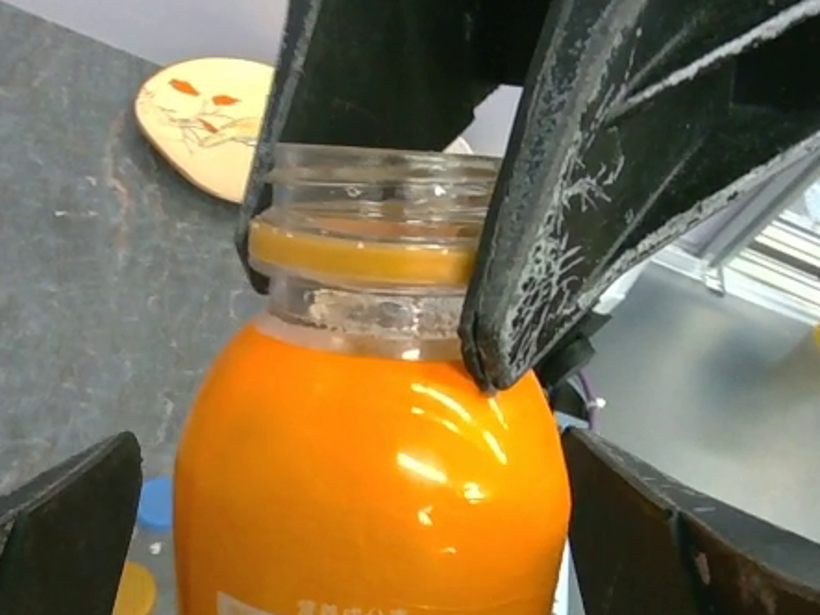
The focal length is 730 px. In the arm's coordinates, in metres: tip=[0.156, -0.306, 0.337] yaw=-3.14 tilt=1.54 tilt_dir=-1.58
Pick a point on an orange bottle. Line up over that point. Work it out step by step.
Orange bottle: at (372, 506)
Where the gripper would land: (349, 446)
Offset right in the picture ≈ -0.010 m (as if seen from straight overhead; perspective puts the point's pixel right of the landing spot)
Offset up in the picture ≈ -0.037 m
Picture right, in the arm's axes = (cos(yaw), sin(yaw)) = (cos(-3.14), sin(-3.14)) = (-1.000, -0.002)
Picture up, in the arm's axes = (-sin(yaw), cos(yaw)) = (0.002, -1.000)
Move = offset right * picture right + offset up * picture up = -0.010 * (-1.000, -0.002) + (-0.037) * (0.002, -1.000) = (0.010, 0.037) m
Target = tip + move = (0.156, -0.306) + (0.010, 0.037) = (0.166, -0.269) m
Length of the move = sqrt(0.010^2 + 0.037^2) = 0.038 m
Lined up already (within 0.02 m)? 0.038 >= 0.02, so no
